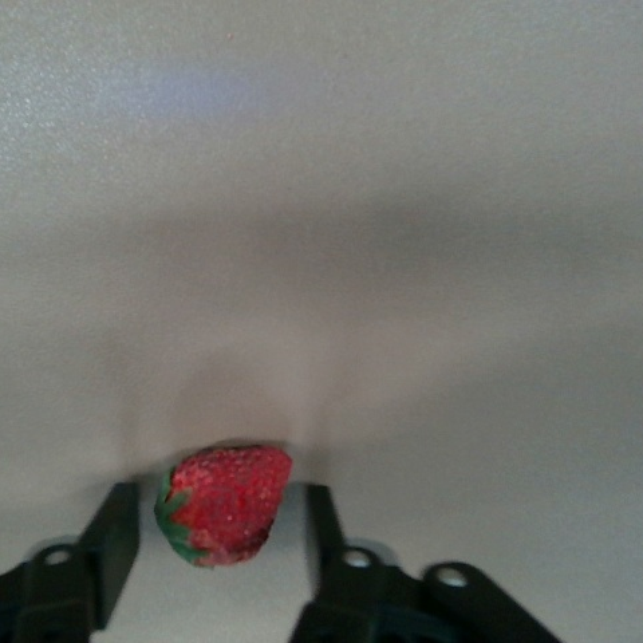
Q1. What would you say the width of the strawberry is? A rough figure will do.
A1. around 3 cm

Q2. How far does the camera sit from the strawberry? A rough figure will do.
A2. around 14 cm

